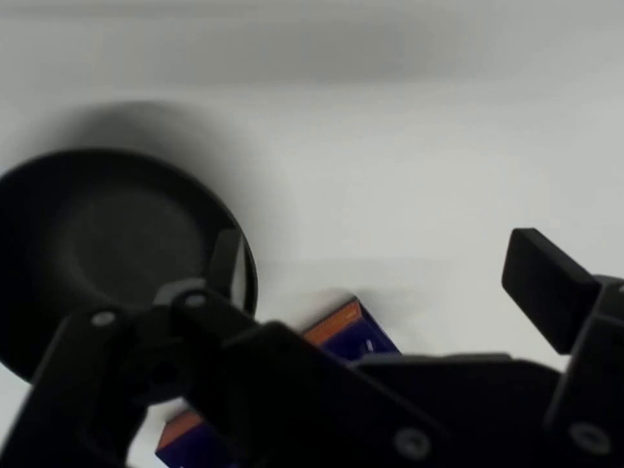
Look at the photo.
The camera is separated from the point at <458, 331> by 34.6 centimeters.
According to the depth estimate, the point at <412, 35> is 30.3 centimeters from the camera.
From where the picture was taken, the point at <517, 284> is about 15.7 centimeters away.
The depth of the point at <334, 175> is 32.1 centimeters.
